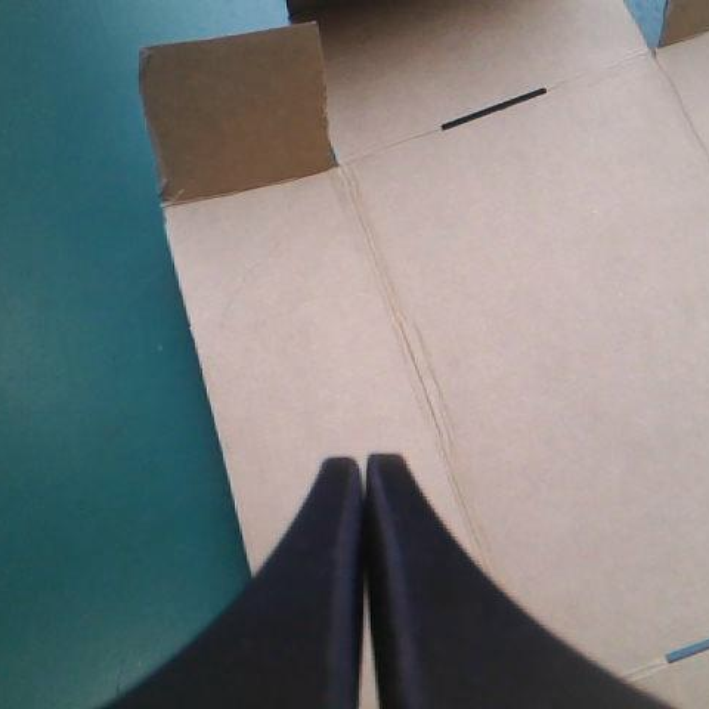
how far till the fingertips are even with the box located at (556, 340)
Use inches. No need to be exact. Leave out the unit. 9
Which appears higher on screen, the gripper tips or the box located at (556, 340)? the box located at (556, 340)
